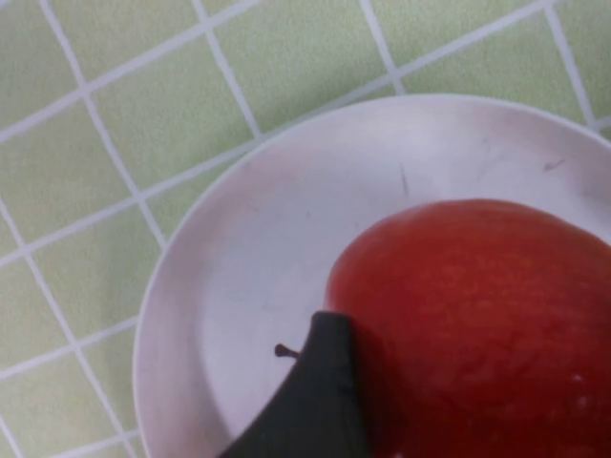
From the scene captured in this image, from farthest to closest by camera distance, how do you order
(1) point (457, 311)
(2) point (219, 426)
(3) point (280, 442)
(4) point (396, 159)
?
(2) point (219, 426)
(4) point (396, 159)
(1) point (457, 311)
(3) point (280, 442)

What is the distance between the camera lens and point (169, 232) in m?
0.211

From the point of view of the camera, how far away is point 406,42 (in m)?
0.185

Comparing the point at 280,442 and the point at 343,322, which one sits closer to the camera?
the point at 280,442

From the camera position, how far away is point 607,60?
17.5 cm

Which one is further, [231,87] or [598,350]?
[231,87]

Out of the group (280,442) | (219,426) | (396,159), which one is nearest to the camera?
(280,442)

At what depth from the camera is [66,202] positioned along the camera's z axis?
0.711 ft

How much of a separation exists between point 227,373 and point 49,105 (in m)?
0.118

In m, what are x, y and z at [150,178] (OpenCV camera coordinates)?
(-0.055, -0.021, 0.209)

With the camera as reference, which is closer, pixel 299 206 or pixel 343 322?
pixel 343 322

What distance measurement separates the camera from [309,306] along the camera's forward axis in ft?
0.671

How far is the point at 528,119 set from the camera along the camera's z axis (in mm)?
171

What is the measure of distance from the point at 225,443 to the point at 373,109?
0.134m

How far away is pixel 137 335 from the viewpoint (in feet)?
0.659

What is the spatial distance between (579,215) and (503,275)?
10.7 cm

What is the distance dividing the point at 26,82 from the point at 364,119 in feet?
0.410

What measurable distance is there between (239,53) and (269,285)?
8.1 cm

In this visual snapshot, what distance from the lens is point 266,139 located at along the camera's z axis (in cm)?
19.9

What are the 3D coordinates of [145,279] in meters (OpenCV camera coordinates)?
(-0.058, 0.016, 0.216)

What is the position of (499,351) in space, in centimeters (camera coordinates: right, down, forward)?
(2.9, 1.7, 8.5)

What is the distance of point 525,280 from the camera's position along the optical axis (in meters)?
0.091
